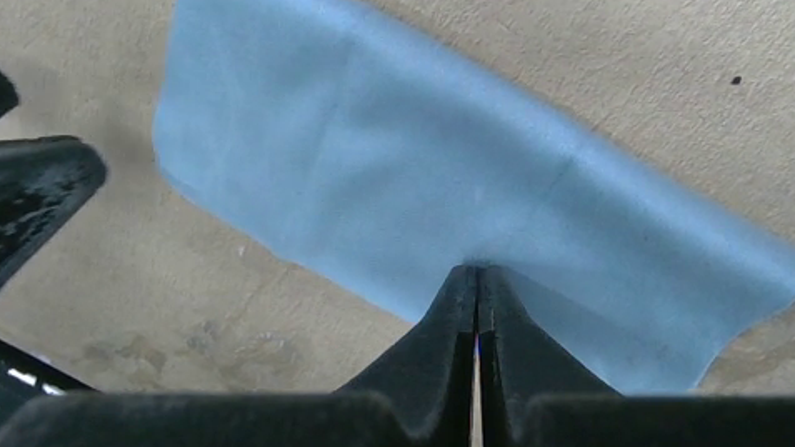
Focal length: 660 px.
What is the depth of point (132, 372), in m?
0.195
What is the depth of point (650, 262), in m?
0.139
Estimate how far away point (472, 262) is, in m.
0.151
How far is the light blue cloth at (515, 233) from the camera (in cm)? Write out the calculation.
Real span ≈ 14.1 cm
Edges: (168, 46), (723, 345)
Span in the image = √((723 − 168)² + (345 − 46)²) = 630 px
Depth = focal length × real span ÷ span in the image = 660 × 14.1 ÷ 630 = 14.8 cm
